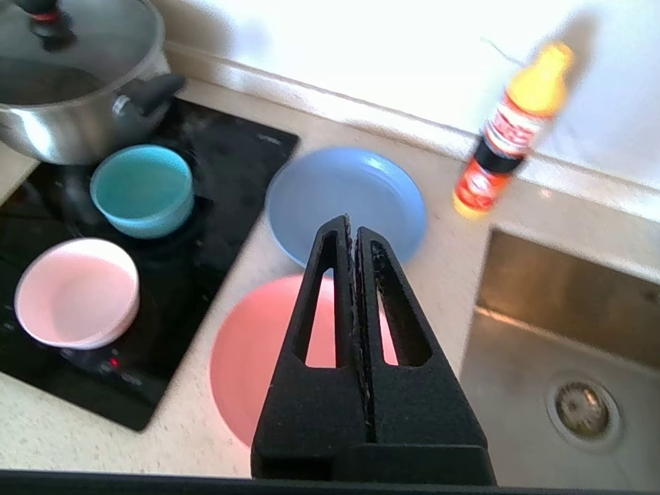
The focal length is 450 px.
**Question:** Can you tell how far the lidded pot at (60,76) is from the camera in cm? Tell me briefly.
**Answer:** It's roughly 47.7cm from the lens.

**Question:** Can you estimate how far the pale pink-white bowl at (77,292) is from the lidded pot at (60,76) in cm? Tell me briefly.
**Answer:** approx 24.1cm

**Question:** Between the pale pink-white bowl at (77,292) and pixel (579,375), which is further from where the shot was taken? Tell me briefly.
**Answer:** I'd go with pixel (579,375).

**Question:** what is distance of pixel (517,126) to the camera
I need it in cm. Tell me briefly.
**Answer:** Close to 47.7cm.

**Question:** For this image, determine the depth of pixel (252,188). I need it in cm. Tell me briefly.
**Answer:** I'd say 59.5cm.

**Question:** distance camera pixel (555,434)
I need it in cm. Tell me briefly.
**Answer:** 68.4cm or so.

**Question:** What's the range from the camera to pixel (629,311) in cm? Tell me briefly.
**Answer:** 66.6cm.

